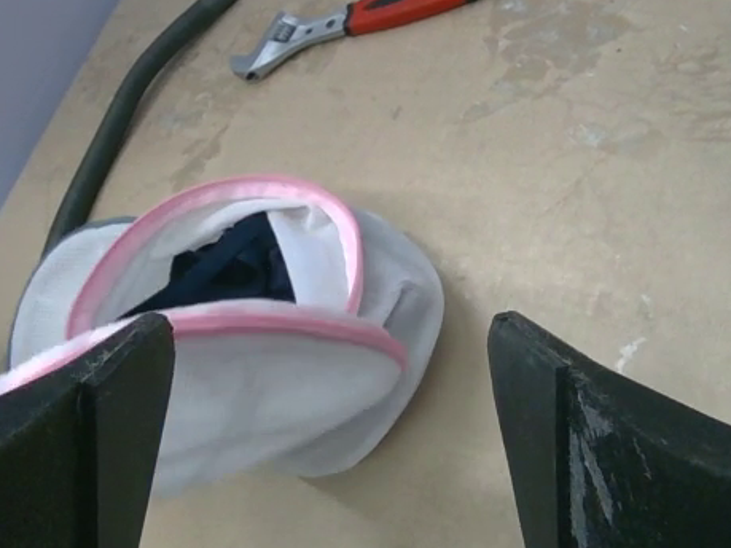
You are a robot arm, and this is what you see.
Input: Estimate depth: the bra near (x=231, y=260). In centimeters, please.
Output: 38.8 centimeters
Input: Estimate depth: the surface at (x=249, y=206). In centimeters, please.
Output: 38.8 centimeters
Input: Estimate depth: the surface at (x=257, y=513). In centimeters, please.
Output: 40.7 centimeters
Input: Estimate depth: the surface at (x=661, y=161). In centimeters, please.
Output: 37.1 centimeters
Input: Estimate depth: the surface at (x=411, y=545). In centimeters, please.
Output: 35.4 centimeters
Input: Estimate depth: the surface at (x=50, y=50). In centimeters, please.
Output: 79.5 centimeters
